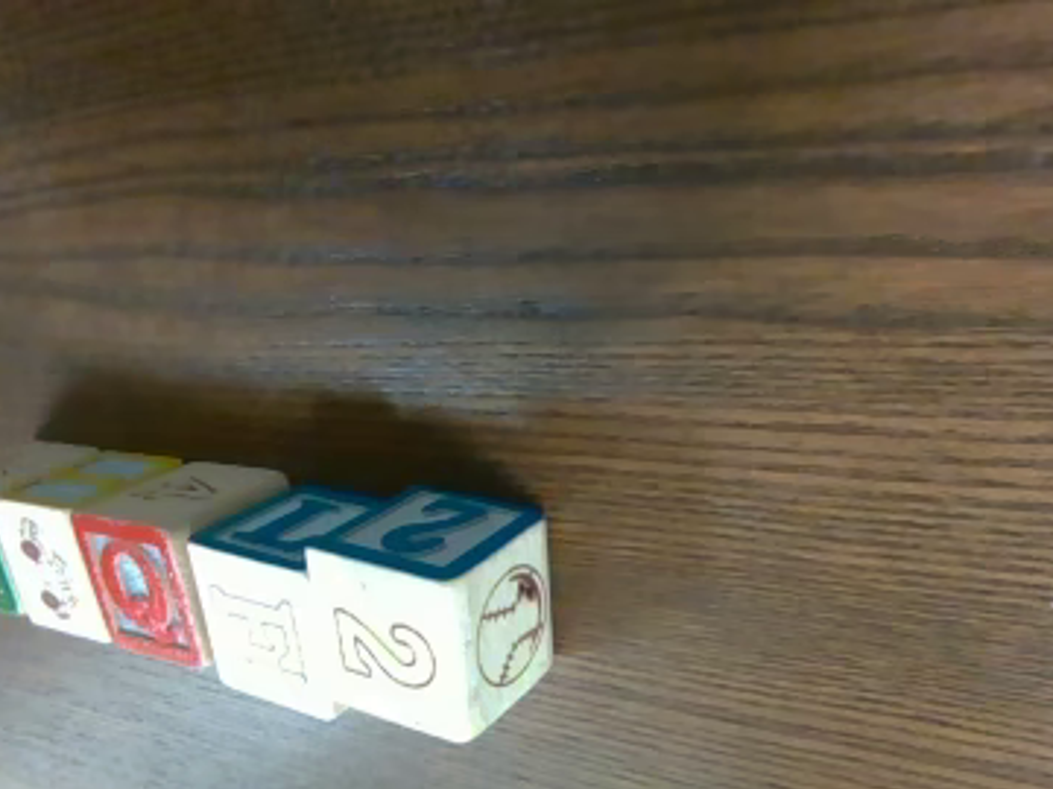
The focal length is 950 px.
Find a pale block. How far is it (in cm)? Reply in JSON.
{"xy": [425, 641], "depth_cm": 14.9}
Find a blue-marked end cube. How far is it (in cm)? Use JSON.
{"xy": [440, 530], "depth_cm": 15.8}
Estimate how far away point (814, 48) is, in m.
0.12
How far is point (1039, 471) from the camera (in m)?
0.12
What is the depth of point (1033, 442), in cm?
12.3
